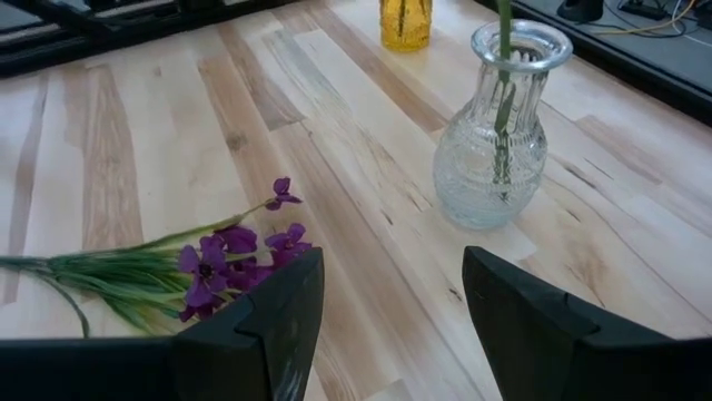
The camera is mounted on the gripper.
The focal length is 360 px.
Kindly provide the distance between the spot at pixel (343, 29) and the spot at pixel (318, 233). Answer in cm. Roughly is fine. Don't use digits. thirty-four centimetres
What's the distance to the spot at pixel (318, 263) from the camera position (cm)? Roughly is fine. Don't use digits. nine centimetres
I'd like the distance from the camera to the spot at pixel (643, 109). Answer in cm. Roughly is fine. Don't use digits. thirty-five centimetres
